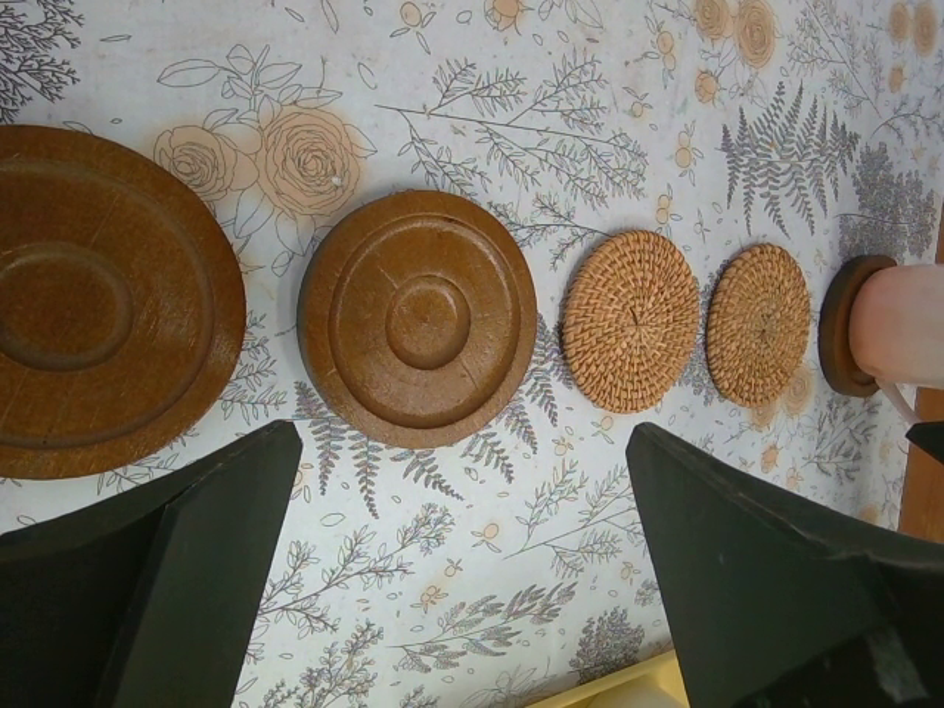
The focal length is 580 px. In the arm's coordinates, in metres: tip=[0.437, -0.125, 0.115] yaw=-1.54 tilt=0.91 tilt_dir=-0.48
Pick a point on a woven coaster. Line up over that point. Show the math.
Woven coaster: pixel (630, 317)
Spot straight below the gripper: (342, 387)
Offset right in the image ~ 0.161 m
Offset up in the image ~ 0.024 m
Image right, in the arm's axes = (cos(yaw), sin(yaw)) = (cos(-1.54), sin(-1.54)) = (0.031, -1.000)
Image up, in the arm's axes = (-sin(yaw), cos(yaw)) = (1.000, 0.031)
Move = offset right * image right + offset up * image up = 0.161 * (0.031, -1.000) + 0.024 * (1.000, 0.031) = (0.029, -0.160) m
New position = tip + move = (0.437, -0.125) + (0.029, -0.160) = (0.466, -0.285) m
Distance to move = sqrt(0.029**2 + (-0.160)**2) = 0.163 m
Lined up to begin with (within 0.02 m)? 0.163 >= 0.02, so no
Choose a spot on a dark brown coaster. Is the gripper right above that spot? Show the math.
Dark brown coaster: pixel (844, 375)
Spot straight below the gripper: (342, 387)
Offset right in the image ~ 0.381 m
Offset up in the image ~ -0.023 m, after correcting for the viewing angle (in raw pixels, the point is above the landing spot)
Image right, in the arm's axes = (cos(yaw), sin(yaw)) = (cos(-1.54), sin(-1.54)) = (0.031, -1.000)
Image up, in the arm's axes = (-sin(yaw), cos(yaw)) = (1.000, 0.031)
Move = offset right * image right + offset up * image up = 0.381 * (0.031, -1.000) + (-0.023) * (1.000, 0.031) = (-0.011, -0.382) m
New position = tip + move = (0.437, -0.125) + (-0.011, -0.382) = (0.426, -0.507) m
Distance to move = sqrt((-0.011)**2 + (-0.382)**2) = 0.382 m
Lined up (within 0.02 m)? 0.382 >= 0.02, so no
